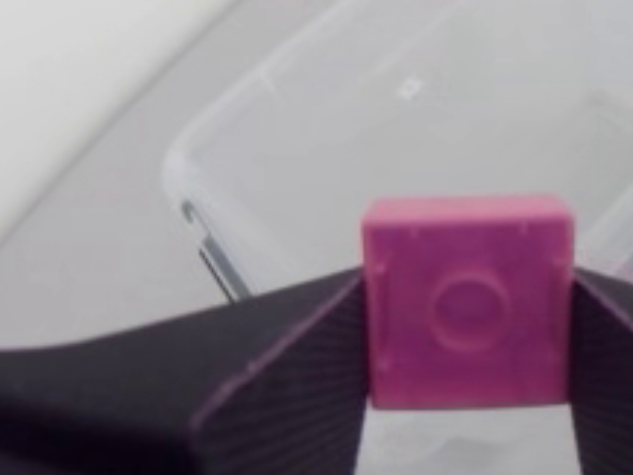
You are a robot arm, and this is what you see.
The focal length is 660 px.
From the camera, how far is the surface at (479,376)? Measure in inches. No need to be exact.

about 4 in

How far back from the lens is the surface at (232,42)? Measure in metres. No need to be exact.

about 0.64 m

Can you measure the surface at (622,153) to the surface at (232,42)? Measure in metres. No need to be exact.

about 0.40 m

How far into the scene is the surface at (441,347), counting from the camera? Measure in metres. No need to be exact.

about 0.10 m

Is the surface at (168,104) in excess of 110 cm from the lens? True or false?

false

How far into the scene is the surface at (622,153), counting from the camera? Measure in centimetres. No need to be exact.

about 39 cm

